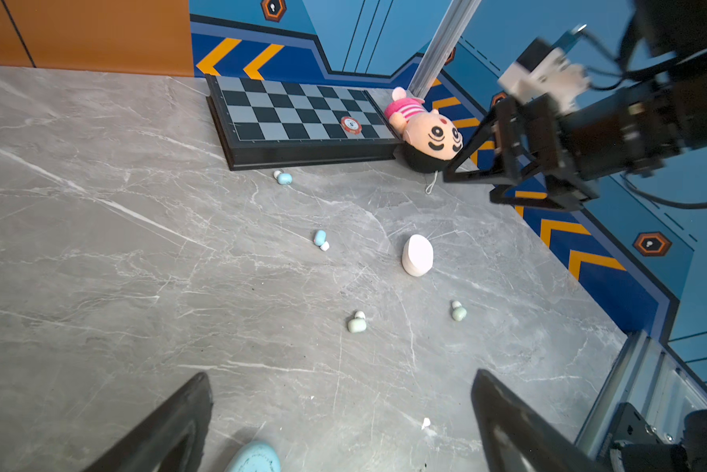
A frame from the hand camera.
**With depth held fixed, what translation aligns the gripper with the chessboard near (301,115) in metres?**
Left 0.063 meters and up 0.052 meters

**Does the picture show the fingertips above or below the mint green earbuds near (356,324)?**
Below

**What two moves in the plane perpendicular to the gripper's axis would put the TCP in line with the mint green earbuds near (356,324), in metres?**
Right 0.019 meters and down 0.136 meters

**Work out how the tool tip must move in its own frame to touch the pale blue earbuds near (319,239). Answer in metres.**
Left 0.027 meters, down 0.076 meters and forward 0.251 meters

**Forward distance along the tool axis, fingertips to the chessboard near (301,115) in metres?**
Approx. 0.415 meters

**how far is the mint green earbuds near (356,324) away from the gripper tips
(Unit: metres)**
Approx. 0.217 meters

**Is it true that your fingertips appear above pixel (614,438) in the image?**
Yes

